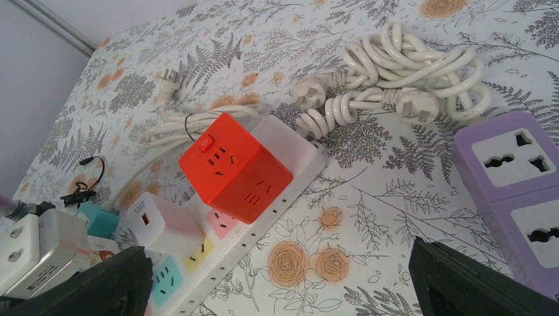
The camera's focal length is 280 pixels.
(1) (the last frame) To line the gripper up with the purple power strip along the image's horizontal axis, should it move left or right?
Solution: right
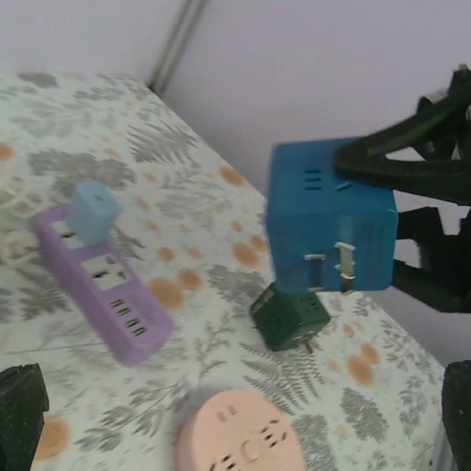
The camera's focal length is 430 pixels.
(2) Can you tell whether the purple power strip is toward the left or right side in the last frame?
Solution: left
